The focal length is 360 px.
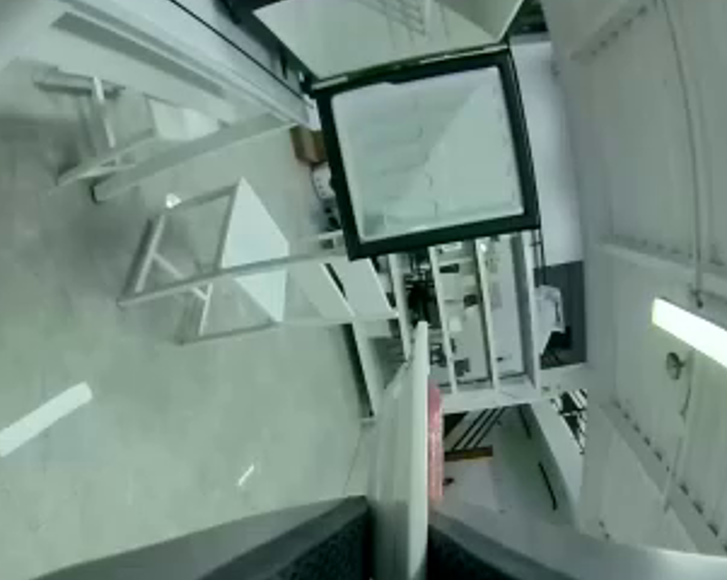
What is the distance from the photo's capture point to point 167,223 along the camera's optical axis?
1424mm

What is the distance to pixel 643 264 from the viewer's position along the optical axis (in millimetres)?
2527

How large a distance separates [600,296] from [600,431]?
1.618 metres

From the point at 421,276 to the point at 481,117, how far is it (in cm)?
298.7

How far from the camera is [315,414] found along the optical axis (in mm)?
2526

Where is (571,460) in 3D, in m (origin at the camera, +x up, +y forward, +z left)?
(-2.313, 4.272, -2.840)

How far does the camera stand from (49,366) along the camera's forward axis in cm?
82.0

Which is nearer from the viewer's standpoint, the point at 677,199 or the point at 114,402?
the point at 114,402

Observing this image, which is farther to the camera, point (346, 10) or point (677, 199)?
point (677, 199)

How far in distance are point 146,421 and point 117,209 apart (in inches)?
29.39

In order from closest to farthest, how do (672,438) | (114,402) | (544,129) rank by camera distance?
(114,402) → (672,438) → (544,129)

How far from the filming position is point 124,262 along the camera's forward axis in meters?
1.166

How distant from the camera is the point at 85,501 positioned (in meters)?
0.805

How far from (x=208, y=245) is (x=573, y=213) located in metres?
4.248

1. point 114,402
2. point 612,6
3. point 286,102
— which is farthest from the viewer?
point 612,6

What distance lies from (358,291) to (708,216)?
2.483 m

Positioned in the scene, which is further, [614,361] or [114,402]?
[614,361]

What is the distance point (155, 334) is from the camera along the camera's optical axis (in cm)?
125.9

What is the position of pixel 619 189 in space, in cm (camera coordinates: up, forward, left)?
(100.4, 303.8, -243.9)

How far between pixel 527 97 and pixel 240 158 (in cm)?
353.4

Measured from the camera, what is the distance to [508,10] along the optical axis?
589mm

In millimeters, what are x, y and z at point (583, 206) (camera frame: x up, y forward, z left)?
(895, 3413, -2258)

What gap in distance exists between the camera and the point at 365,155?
0.829m
